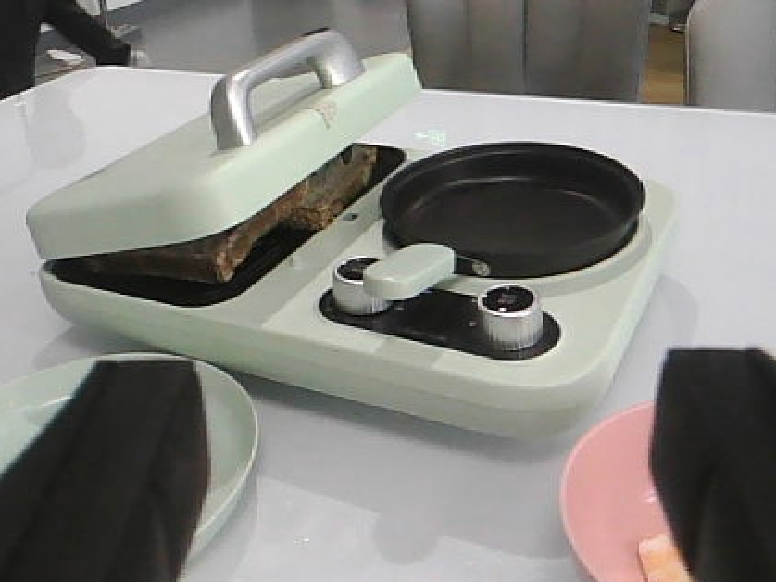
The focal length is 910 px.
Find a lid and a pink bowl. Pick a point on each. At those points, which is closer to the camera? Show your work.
Lid: pixel (197, 182), depth ≈ 47.6 cm
Pink bowl: pixel (612, 508), depth ≈ 38.1 cm
Compare the depths: 38.1 < 47.6
Closer: pink bowl
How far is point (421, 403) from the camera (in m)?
0.45
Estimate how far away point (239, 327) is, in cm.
48.6
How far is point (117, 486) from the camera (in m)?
0.08
